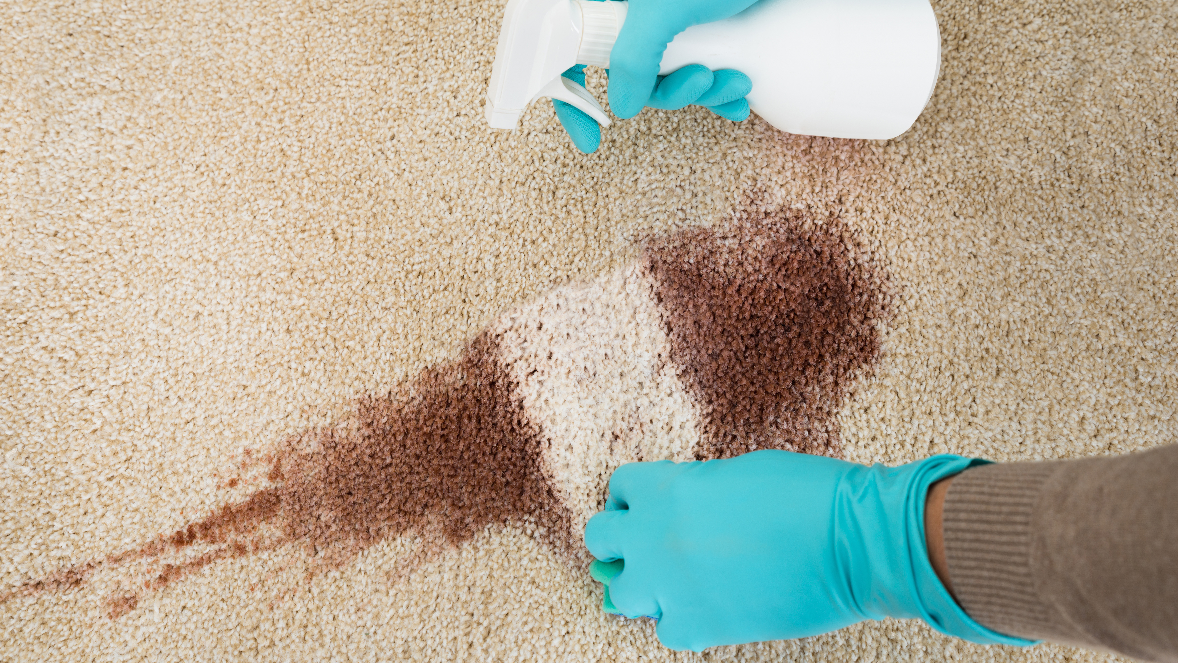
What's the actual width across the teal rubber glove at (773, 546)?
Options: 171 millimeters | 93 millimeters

93 millimeters

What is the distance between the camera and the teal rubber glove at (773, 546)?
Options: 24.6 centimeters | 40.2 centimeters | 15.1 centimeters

40.2 centimeters

